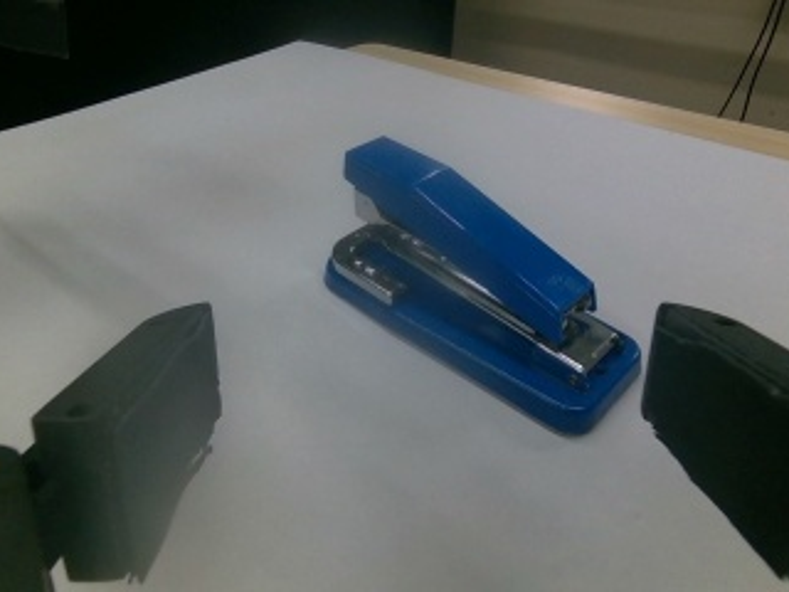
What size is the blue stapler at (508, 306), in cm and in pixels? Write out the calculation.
Physical size ≈ 13.0 cm
Edge pixels: (356, 205), (627, 386)
Apparent size = √((627 - 356)² + (386 - 205)²) = 326 px
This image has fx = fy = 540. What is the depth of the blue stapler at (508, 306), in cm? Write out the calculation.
Depth = focal length × physical size / apparent size = 540 × 13.0 / 326 = 21.5 cm
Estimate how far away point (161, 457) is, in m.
0.07
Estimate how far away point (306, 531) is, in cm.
15.7
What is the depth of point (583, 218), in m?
0.28
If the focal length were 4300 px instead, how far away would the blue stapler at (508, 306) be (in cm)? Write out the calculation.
Depth = focal length × physical size / apparent size = 4300 × 13.0 / 326 = 171.5 cm
